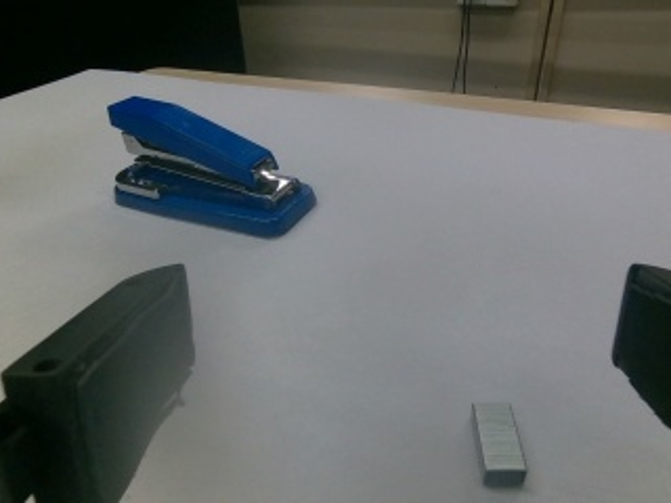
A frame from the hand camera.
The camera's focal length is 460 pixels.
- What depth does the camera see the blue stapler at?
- 0.27 m
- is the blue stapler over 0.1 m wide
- no
